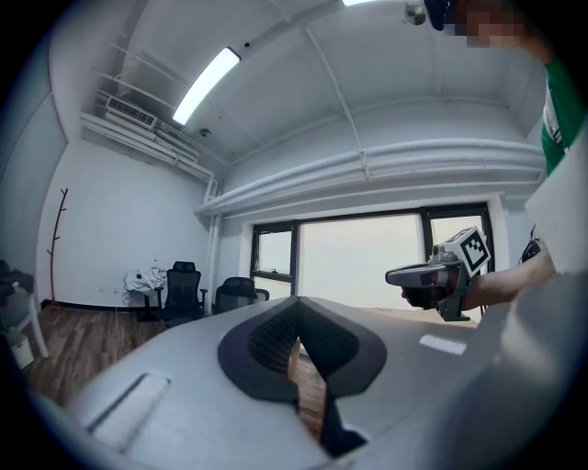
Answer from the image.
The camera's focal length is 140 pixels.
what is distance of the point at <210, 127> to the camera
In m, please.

1.871 meters from the camera.

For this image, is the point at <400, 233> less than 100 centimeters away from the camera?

No.

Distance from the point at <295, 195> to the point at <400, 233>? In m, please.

It comes to 1.430 meters.

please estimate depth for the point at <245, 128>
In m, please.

It's roughly 1.971 meters from the lens.

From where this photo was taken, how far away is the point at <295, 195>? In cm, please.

I'd estimate 182.4 centimeters.

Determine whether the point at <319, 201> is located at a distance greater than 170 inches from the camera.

No.

